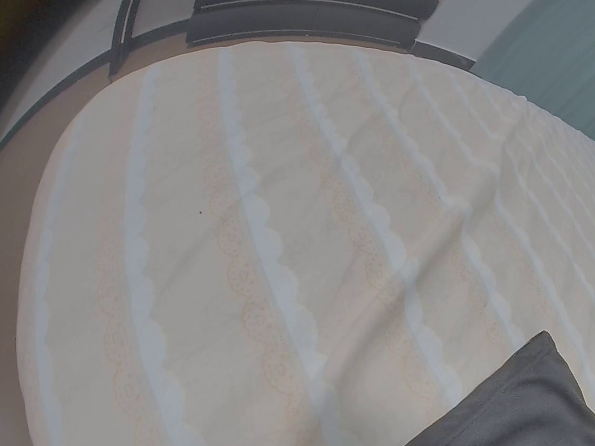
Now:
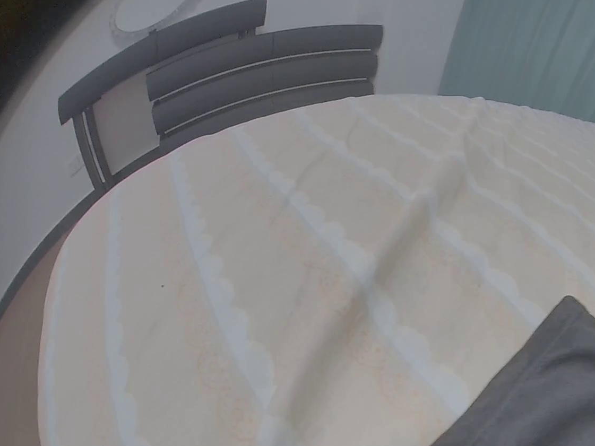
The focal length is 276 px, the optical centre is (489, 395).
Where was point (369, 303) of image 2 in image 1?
[403, 300]
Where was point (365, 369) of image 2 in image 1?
[394, 356]
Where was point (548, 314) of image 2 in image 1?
[527, 342]
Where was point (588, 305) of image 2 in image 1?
[557, 342]
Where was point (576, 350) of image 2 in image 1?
[540, 377]
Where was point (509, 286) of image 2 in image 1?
[505, 312]
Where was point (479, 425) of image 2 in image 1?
[467, 417]
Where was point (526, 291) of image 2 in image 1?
[516, 319]
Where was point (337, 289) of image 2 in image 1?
[379, 278]
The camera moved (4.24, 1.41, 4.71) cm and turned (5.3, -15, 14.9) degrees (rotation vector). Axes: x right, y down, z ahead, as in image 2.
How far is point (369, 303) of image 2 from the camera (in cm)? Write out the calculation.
In image 1: (403, 300)
Lens distortion: too large to triangulate
Estimated depth ~ 13.4 cm
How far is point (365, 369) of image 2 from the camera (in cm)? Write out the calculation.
In image 1: (394, 356)
Lens distortion: too large to triangulate
Estimated depth ~ 12.4 cm
